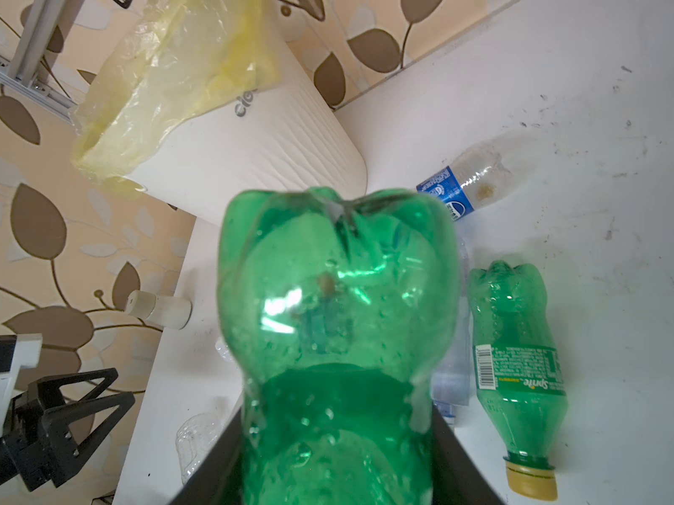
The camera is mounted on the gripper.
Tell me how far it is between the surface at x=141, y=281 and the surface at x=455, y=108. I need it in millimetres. About 793 mm
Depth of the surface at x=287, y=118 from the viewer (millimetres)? About 307 mm
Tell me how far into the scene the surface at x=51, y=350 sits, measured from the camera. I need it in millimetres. About 573 mm
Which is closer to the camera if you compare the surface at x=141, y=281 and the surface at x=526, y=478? The surface at x=526, y=478
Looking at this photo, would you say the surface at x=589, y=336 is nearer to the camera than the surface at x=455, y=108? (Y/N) Y
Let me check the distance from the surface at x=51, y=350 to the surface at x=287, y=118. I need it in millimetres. About 670 mm
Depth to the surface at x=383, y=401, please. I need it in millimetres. About 62 mm
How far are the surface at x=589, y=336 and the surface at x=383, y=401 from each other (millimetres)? About 271 mm
